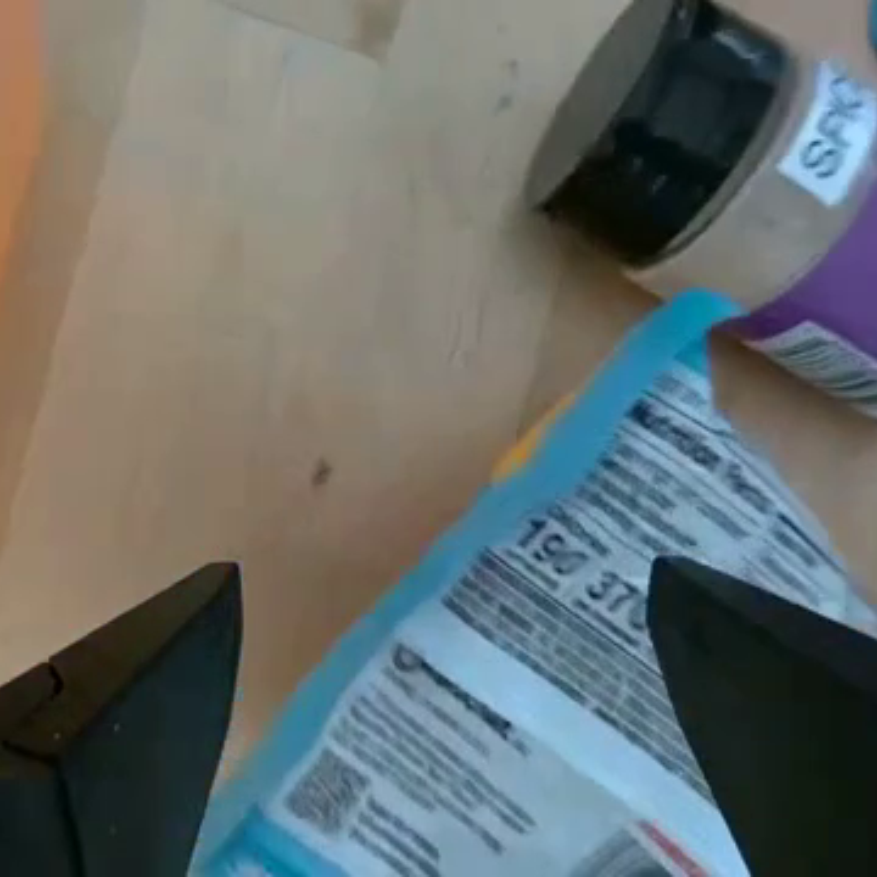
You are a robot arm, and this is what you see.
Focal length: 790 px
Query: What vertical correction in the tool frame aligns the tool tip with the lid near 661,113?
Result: Up by 6.3 centimeters
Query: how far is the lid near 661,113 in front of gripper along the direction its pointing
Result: 3.7 centimeters
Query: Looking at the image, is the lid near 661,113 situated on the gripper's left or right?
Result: Right
